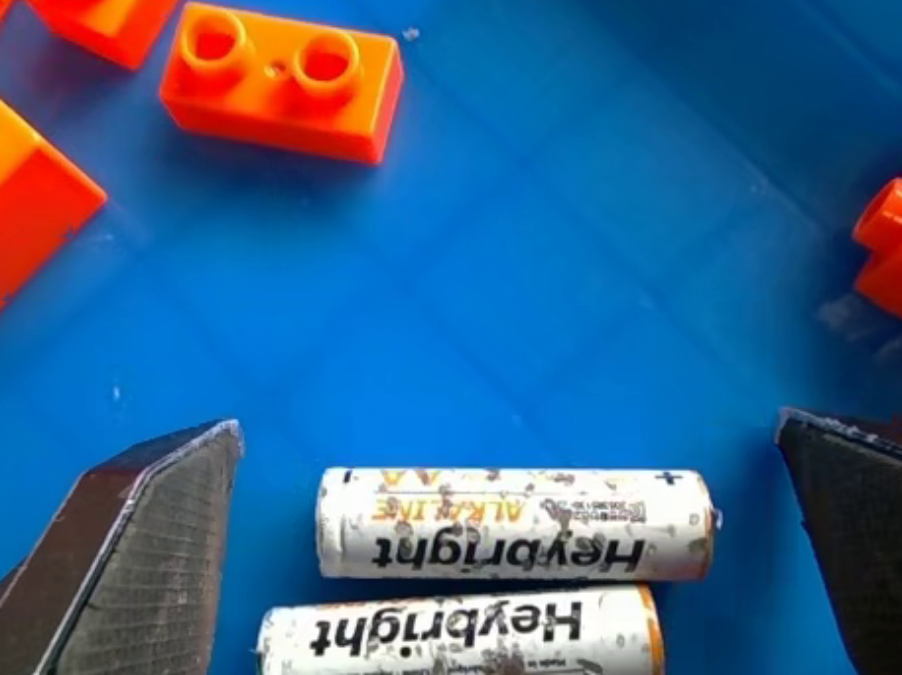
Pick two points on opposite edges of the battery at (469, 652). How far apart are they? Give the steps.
Physical size: about 4.8 cm
Opposite edges: (259, 667), (662, 640)
Size in the image = sqrt((662 - 259)^2 + (667 - 640)^2) = 404 px
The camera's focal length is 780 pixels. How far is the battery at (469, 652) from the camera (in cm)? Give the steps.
Distance from the camera = focal length * physical size / size in the image = 780 * 4.8 / 404 = 9.3 cm
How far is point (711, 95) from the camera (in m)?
0.116
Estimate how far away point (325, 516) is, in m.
0.095
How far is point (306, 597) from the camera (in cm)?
10.7
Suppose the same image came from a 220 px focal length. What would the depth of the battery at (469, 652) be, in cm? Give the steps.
Distance from the camera = focal length * physical size / size in the image = 220 * 4.8 / 404 = 2.6 cm
